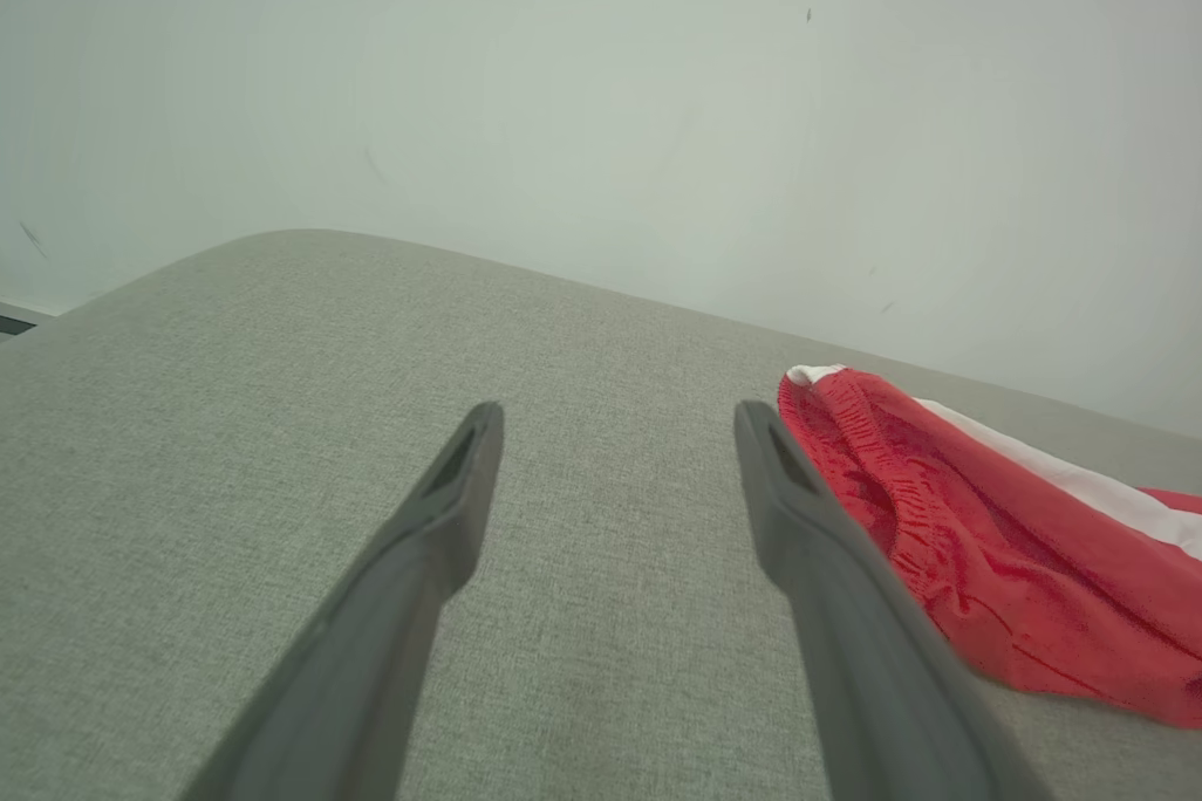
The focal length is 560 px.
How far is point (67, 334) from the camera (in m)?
0.295
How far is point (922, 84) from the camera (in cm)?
53.1
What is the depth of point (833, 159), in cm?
57.1
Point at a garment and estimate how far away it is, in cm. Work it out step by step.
Pixel: (1071, 603)
Edges: (1018, 687), (1096, 509)
Apparent size = √((1096 - 1018)² + (687 - 509)²) = 194 px
True size ≈ 8.3 cm
Distance from the camera = focal length · true size / apparent size = 560 · 8.3 / 194 = 24.0 cm
